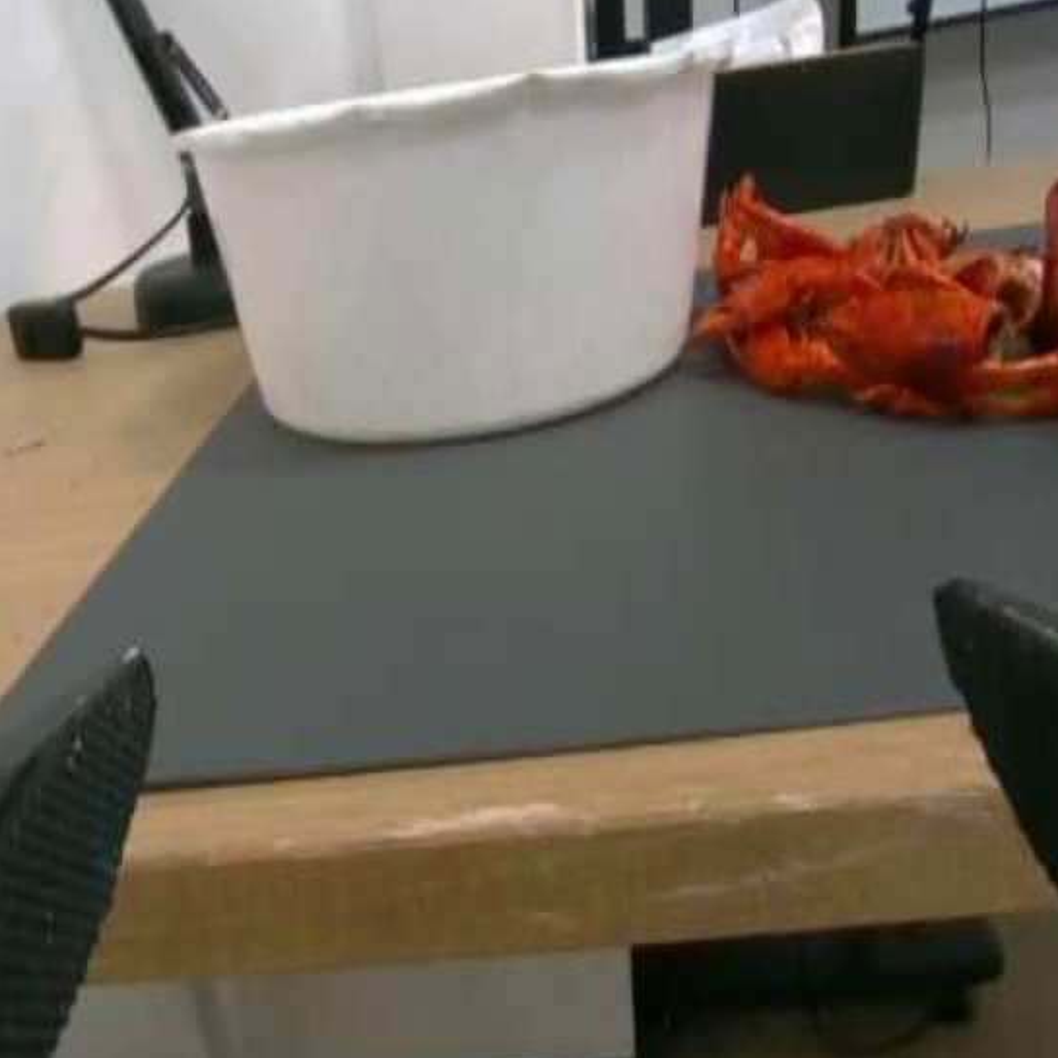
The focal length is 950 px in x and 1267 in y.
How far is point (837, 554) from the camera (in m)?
0.241
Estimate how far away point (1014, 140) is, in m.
2.462
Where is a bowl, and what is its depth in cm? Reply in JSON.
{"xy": [462, 261], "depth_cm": 31.8}
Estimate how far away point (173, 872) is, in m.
0.184
